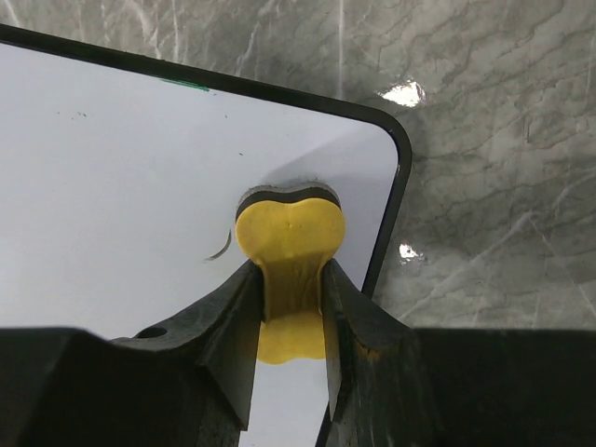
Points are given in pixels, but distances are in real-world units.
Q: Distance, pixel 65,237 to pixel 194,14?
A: 5.1 in
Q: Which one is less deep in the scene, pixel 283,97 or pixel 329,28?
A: Pixel 283,97
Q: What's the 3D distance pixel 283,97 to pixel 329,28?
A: 2.1 in
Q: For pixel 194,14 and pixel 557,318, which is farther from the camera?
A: Pixel 194,14
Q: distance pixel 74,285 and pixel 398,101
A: 6.1 in
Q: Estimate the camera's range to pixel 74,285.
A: 5.9 in
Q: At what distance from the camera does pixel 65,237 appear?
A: 5.5 in
